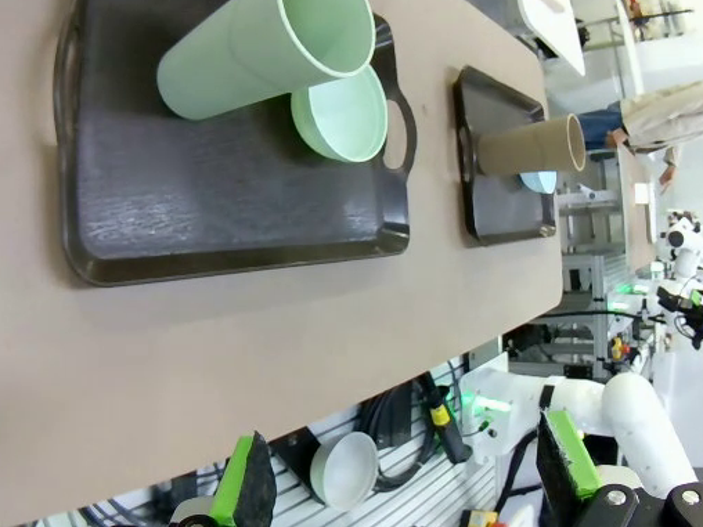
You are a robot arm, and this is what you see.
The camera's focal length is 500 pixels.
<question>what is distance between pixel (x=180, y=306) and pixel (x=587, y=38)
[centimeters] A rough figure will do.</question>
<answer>Between pixel (x=180, y=306) and pixel (x=587, y=38), the distance is 443 cm.</answer>
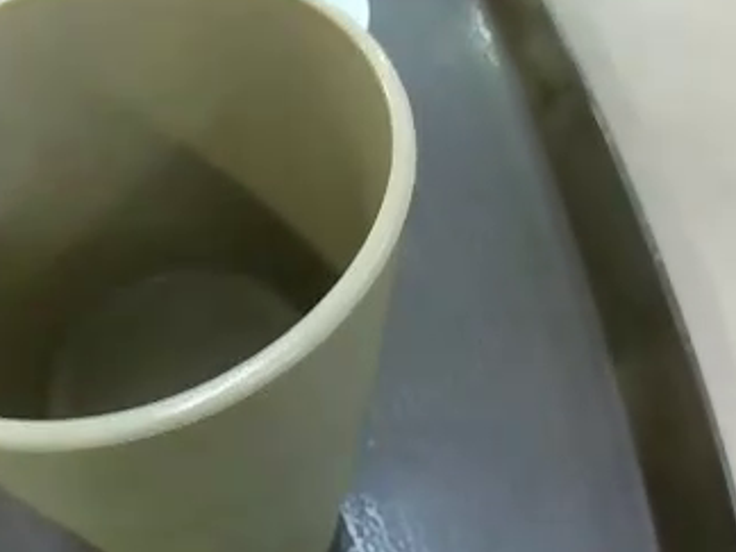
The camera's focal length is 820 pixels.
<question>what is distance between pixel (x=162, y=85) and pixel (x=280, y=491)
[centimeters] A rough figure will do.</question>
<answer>Between pixel (x=162, y=85) and pixel (x=280, y=491), the distance is 8 cm.</answer>
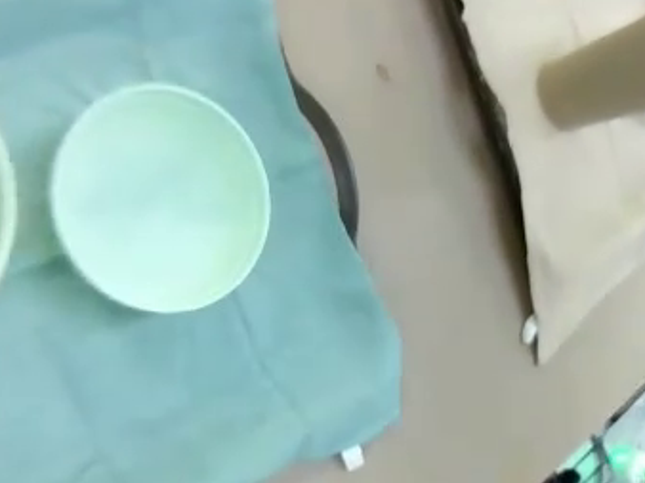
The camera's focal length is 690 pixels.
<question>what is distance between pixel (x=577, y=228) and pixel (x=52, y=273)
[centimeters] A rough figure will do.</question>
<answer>Between pixel (x=577, y=228) and pixel (x=52, y=273), the distance is 44 cm.</answer>
